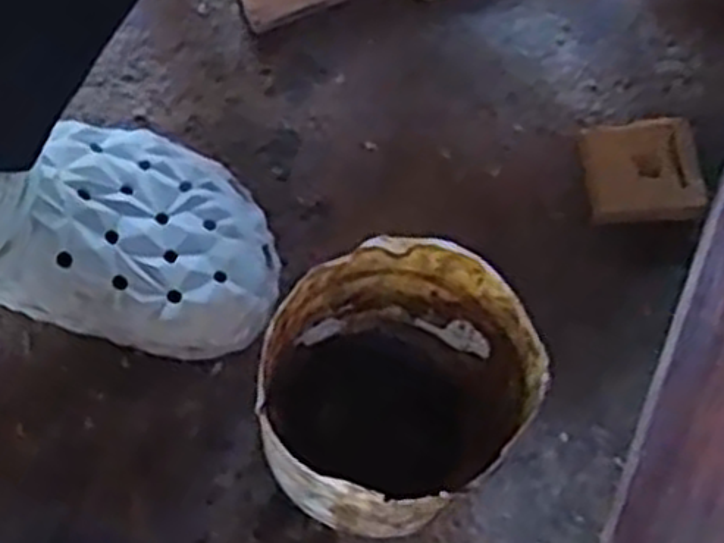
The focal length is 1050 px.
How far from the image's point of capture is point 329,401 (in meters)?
0.56

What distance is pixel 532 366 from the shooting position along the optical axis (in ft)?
1.52

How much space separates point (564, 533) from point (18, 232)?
31.2 cm

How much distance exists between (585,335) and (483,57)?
7.02 inches

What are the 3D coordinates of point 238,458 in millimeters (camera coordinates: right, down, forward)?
(-64, 98, 541)

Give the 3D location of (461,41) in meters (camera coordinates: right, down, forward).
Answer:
(0.060, -0.139, 0.654)

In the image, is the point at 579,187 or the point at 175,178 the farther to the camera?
the point at 579,187

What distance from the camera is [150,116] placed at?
62.4 centimetres

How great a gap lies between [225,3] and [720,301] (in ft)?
1.12

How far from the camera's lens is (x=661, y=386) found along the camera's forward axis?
480mm

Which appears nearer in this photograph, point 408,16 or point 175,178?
point 175,178

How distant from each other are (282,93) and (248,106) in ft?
0.08

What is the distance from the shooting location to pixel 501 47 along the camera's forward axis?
0.66 meters

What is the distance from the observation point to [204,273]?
1.716 ft

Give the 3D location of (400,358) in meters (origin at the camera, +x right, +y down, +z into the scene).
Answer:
(0.020, 0.047, 0.565)

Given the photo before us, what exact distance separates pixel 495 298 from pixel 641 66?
25.4 centimetres

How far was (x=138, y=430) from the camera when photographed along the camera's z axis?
1.792 feet

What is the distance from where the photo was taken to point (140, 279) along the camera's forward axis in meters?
0.52

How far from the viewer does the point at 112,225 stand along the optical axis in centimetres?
51.9

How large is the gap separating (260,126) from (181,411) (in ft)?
0.59

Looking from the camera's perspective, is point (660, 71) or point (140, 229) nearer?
point (140, 229)
